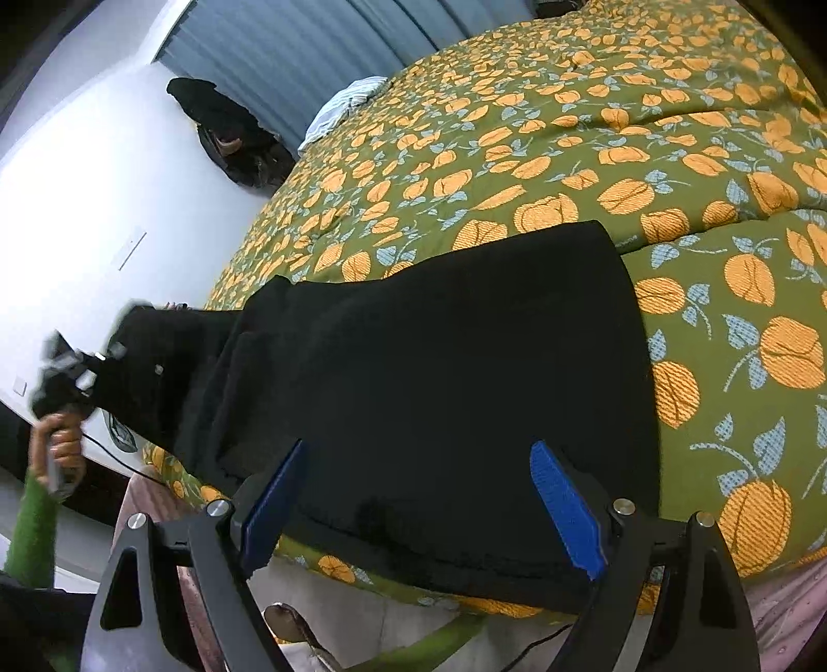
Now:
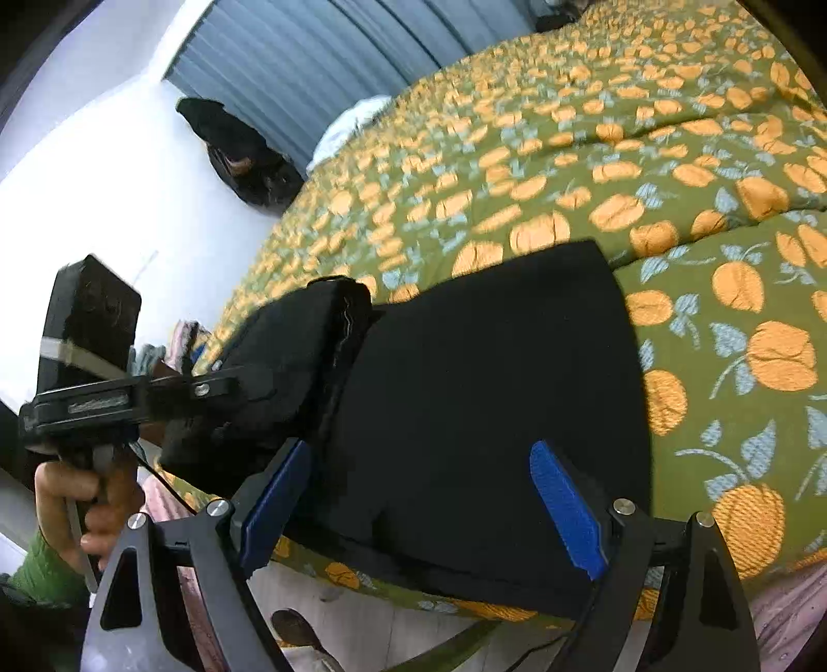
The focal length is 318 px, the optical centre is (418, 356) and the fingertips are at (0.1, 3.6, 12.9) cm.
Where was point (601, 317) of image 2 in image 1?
[609, 304]
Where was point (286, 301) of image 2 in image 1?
[275, 282]
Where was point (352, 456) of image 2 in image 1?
[349, 446]
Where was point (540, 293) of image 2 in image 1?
[549, 275]
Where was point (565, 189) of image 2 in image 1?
[571, 171]
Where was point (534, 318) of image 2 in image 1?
[544, 300]
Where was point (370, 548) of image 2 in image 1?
[366, 541]
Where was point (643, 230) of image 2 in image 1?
[653, 217]
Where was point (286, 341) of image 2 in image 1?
[277, 326]
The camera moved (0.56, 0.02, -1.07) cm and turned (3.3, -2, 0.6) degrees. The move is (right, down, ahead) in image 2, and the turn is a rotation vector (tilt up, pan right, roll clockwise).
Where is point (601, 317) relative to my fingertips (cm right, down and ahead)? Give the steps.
Match in image 1: (609, 304)
Lens distortion: too large to triangulate
Depth ≈ 13.1 cm
Right of the camera ≈ 8.6 cm
Down from the camera ≈ -1.8 cm
Offset = (right, down, depth) - fingertips = (8.6, -1.8, 13.1) - (0.1, 3.6, 12.9) = (8.5, -5.4, 0.2) cm
Would the fingertips close on that exact spot? no
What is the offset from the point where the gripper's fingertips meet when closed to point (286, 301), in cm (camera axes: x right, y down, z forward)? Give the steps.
Match in image 1: (275, 282)
Lens distortion: small
With the camera's turn undone = (275, 282) rotated by (-3.3, 2, -0.6) degrees = (289, 303)
Disparity in x = 289 - 286 = 3 px, too small to triangulate
Depth ≈ 22.9 cm
Right of the camera ≈ -10.3 cm
Down from the camera ≈ -4.2 cm
Offset = (right, down, depth) - fingertips = (-10.3, -4.2, 22.9) - (0.1, 3.6, 12.9) = (-10.4, -7.8, 10.0) cm
Would the fingertips close on that exact spot? no
